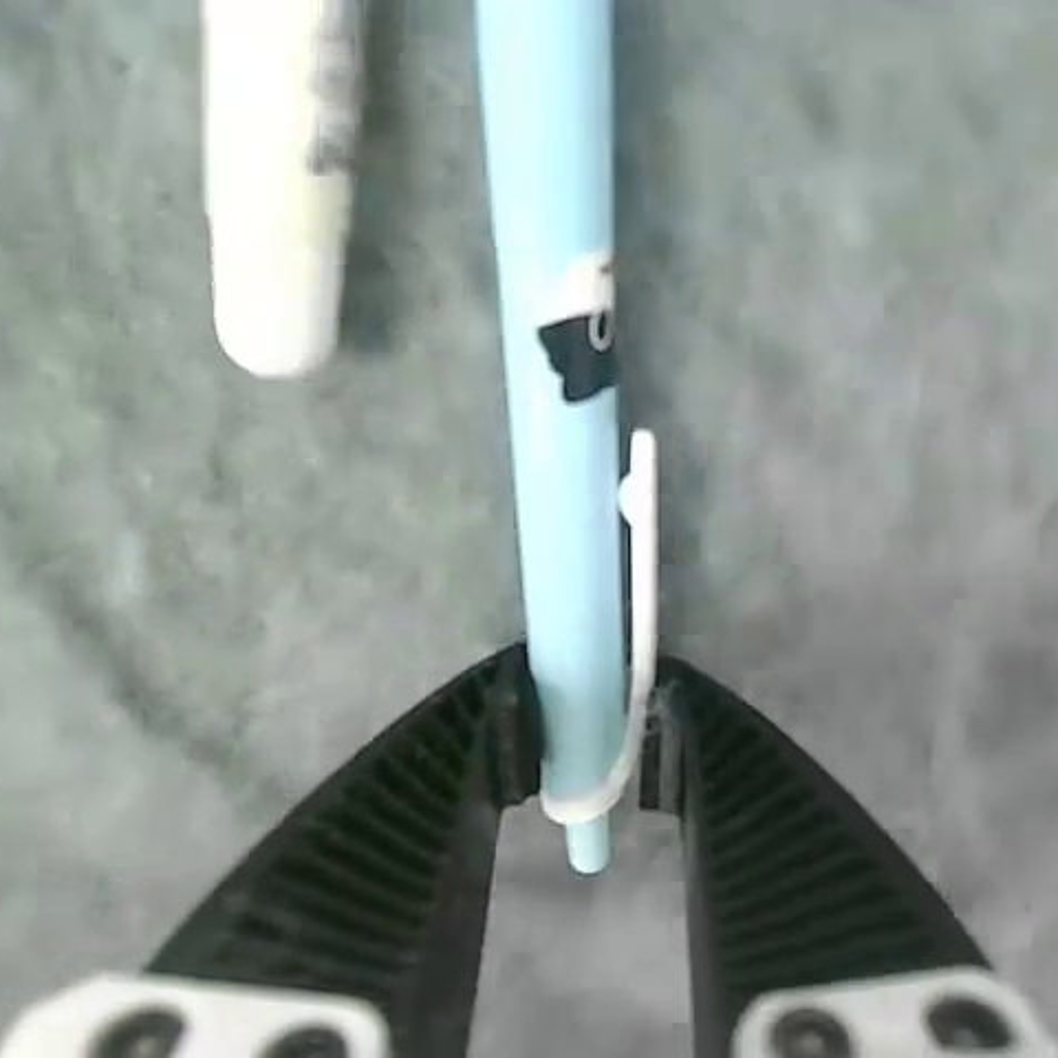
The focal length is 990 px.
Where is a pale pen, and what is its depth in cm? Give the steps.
Pixel: (281, 201)
Endpoints: (203, 188), (351, 188)
Apparent size = 351 − 203 = 148 px
True size ≈ 1.4 cm
Distance from the camera = focal length × true size ÷ apparent size = 990 × 1.4 ÷ 148 = 9.4 cm
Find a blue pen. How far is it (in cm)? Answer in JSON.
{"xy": [558, 329], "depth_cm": 9.1}
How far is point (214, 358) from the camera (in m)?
0.108
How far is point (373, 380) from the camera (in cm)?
10.8
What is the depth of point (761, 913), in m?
0.089
